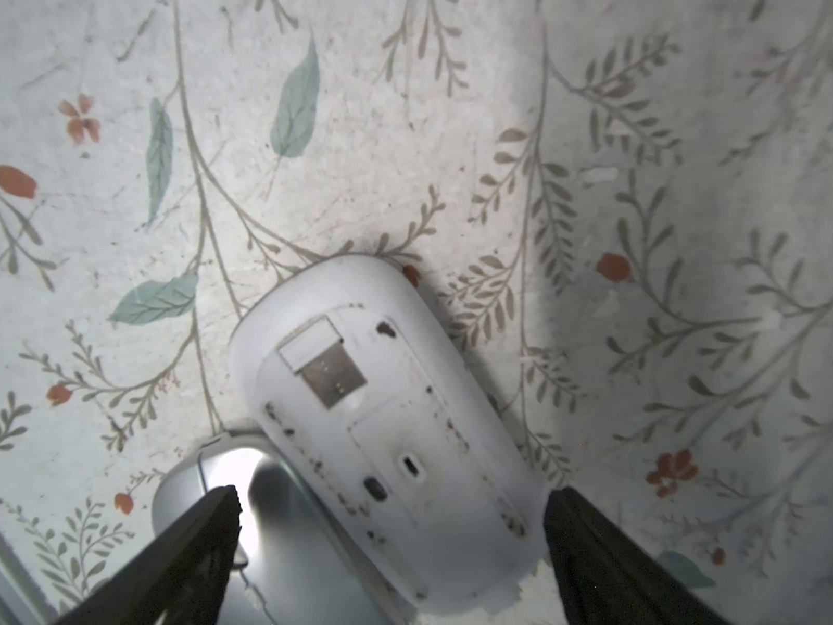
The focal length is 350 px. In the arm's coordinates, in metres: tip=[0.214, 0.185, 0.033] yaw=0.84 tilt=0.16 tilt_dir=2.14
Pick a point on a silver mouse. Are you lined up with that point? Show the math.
Silver mouse: at (286, 542)
Going straight down, the gripper lands at: (398, 498)
Offset right in the picture ~ -0.035 m
Offset up in the picture ~ -0.023 m
Picture right, in the arm's axes = (cos(yaw), sin(yaw)) = (cos(0.84), sin(0.84)) = (0.667, 0.745)
Picture up, in the arm's axes = (-sin(yaw), cos(yaw)) = (-0.745, 0.667)
Move = offset right * picture right + offset up * picture up = -0.035 * (0.667, 0.745) + (-0.023) * (-0.745, 0.667) = (-0.006, -0.041) m
New position = tip + move = (0.214, 0.185) + (-0.006, -0.041) = (0.208, 0.144) m
Distance to move = sqrt((-0.006)**2 + (-0.041)**2) = 0.041 m
Lined up (within 0.02 m)? 0.041 >= 0.02, so no
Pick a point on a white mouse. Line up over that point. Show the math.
White mouse: at (377, 433)
Going straight down, the gripper lands at: (398, 498)
Offset right in the picture ~ -0.006 m
Offset up in the picture ~ 0.019 m
Picture right, in the arm's axes = (cos(yaw), sin(yaw)) = (cos(0.84), sin(0.84)) = (0.667, 0.745)
Picture up, in the arm's axes = (-sin(yaw), cos(yaw)) = (-0.745, 0.667)
Move = offset right * picture right + offset up * picture up = -0.006 * (0.667, 0.745) + 0.019 * (-0.745, 0.667) = (-0.018, 0.008) m
New position = tip + move = (0.214, 0.185) + (-0.018, 0.008) = (0.196, 0.193) m
Distance to move = sqrt((-0.018)**2 + 0.008**2) = 0.01970 m
Lined up already (within 0.02 m)? 0.01970 < 0.02, so yes
